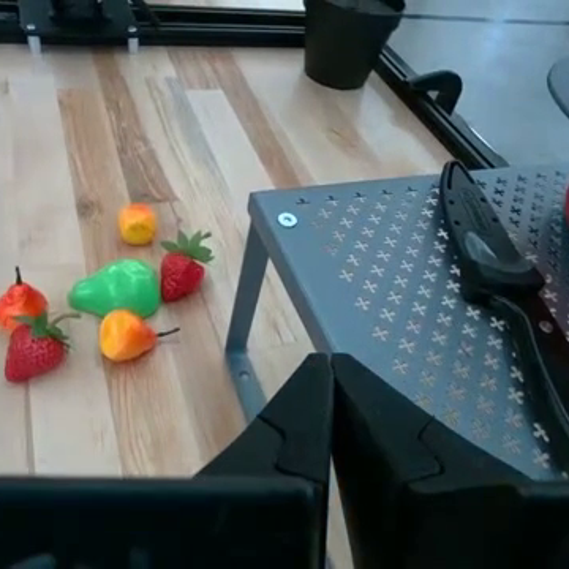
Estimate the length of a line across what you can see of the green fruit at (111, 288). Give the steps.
True size ≈ 5.8 cm
Edges: (73, 288), (158, 288)
Size in the image = 158 - 73 = 85 px
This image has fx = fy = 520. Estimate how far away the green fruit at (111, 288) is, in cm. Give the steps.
Depth = focal length * true size / size in the image = 520 * 5.8 / 85 = 35.5 cm
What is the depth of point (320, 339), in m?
0.20
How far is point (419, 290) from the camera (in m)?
0.23
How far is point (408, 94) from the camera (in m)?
0.64
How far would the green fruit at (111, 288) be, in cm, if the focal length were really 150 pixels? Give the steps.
Depth = focal length * true size / size in the image = 150 * 5.8 / 85 = 10.2 cm
